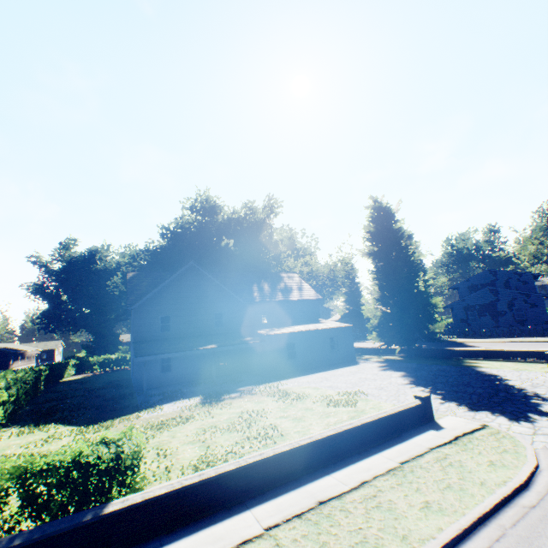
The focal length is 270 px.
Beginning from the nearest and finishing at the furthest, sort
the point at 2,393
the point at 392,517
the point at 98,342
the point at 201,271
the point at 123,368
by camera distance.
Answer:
the point at 392,517
the point at 2,393
the point at 201,271
the point at 123,368
the point at 98,342

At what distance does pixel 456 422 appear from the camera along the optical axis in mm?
9547

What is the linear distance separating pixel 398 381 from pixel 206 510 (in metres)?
14.1

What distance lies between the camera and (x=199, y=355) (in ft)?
84.8

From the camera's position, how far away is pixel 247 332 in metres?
27.1

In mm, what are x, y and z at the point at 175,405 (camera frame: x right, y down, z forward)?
(-5859, 7855, 16375)

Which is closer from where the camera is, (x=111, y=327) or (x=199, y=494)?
(x=199, y=494)

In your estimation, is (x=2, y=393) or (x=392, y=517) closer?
(x=392, y=517)

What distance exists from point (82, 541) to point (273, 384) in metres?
14.5

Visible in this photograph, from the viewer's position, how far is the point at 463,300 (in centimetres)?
4012

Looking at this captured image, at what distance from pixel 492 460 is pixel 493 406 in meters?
5.10

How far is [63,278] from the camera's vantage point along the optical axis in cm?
5884

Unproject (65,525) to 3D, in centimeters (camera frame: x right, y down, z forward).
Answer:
(-381, 459, 501)

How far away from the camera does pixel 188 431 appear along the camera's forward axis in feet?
38.4

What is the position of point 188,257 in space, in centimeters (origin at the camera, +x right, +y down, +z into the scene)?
(-1298, -254, 4175)

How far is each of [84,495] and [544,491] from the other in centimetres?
970

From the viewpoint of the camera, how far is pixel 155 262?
127 feet

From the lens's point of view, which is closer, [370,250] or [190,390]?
[190,390]

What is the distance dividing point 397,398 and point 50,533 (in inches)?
518

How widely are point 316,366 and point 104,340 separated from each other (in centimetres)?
5729

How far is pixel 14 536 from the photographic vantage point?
476 cm

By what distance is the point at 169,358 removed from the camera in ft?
81.4

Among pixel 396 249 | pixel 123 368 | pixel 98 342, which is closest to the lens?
pixel 396 249
